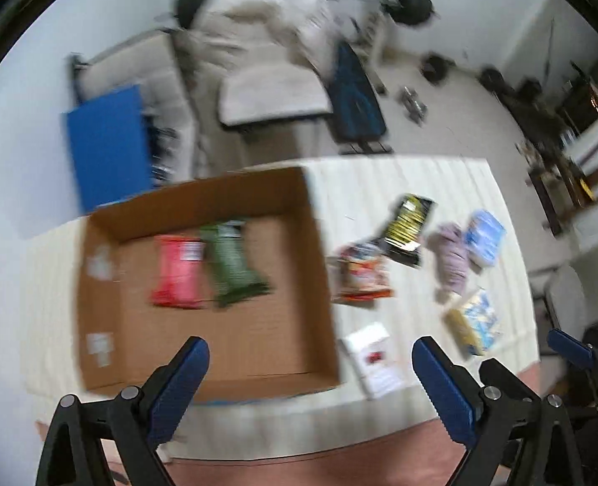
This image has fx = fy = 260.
closest between point (428,244) and point (326,106) = point (428,244)
distance from camera to point (402,63) (inches) = 65
point (145,206) z distance from camera (inches) = 12
point (313,104) distance from lens (inches) = 35
